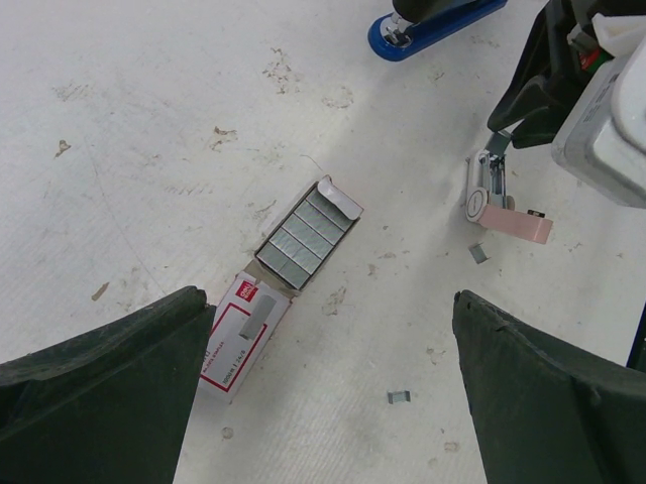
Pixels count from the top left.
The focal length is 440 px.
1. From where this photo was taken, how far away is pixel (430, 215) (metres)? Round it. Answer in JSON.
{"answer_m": 0.32}
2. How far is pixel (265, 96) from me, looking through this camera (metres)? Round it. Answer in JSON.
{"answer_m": 0.31}
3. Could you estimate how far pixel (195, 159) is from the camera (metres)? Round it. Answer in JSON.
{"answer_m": 0.29}
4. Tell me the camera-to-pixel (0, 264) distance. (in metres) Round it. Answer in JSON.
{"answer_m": 0.25}
